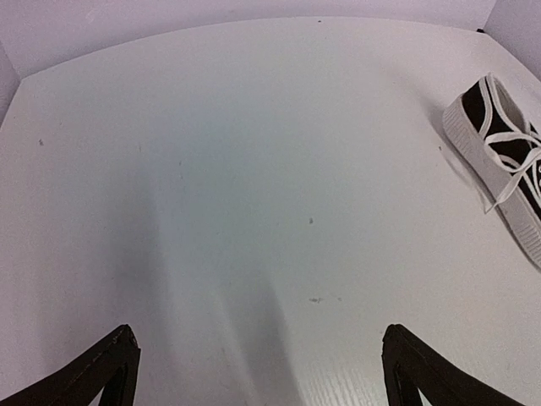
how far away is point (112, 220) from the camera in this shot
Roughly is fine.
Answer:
22 centimeters.
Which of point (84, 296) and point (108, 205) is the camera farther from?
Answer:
Point (108, 205).
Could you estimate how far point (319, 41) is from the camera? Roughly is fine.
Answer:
39 centimeters.
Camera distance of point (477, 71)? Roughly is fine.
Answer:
40 centimeters.
